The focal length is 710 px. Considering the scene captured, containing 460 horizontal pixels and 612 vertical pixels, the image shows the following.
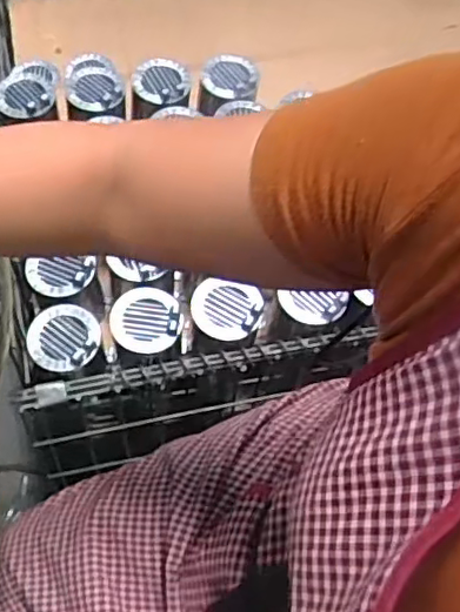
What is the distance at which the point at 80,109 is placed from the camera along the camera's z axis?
99.4 cm

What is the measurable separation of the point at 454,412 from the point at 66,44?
1348mm

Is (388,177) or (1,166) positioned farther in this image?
(1,166)

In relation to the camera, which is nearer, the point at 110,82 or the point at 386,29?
the point at 110,82

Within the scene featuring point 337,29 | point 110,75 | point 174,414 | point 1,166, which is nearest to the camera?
point 1,166

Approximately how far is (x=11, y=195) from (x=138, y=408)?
1.813 ft

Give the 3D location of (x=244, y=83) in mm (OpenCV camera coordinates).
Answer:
(18, -314, 1022)

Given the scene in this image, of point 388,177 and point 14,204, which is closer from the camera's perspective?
point 388,177

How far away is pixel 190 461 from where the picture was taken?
0.606 meters

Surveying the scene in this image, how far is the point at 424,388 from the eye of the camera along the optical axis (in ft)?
0.957

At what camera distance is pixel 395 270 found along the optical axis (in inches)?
11.70

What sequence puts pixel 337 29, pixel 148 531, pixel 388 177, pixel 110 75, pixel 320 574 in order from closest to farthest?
1. pixel 388 177
2. pixel 320 574
3. pixel 148 531
4. pixel 110 75
5. pixel 337 29

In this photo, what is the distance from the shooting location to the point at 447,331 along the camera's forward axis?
0.941 ft

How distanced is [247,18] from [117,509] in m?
1.109

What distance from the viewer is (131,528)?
1.904 ft

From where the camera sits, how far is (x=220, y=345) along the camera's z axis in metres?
0.852

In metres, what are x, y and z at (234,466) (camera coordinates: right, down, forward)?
(0.004, 0.135, 0.584)

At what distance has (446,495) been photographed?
276 millimetres

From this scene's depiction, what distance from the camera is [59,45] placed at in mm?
1404

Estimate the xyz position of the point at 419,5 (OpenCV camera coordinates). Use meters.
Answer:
(0.370, -0.591, 1.457)

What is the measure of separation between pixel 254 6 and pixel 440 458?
1.302m

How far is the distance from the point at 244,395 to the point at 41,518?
385 mm

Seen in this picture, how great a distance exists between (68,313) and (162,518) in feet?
1.131
